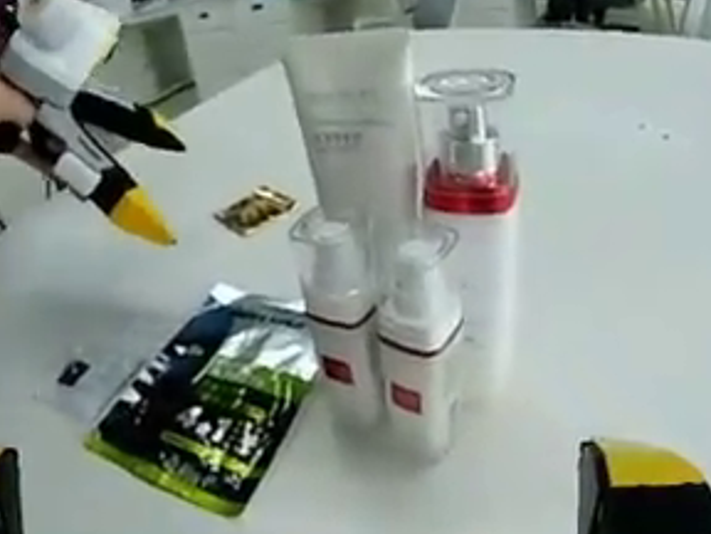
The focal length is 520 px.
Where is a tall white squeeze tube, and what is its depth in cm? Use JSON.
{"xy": [351, 82], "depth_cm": 21.0}
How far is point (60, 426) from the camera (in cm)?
29.2
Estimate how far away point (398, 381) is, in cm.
20.4
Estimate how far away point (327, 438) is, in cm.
25.7
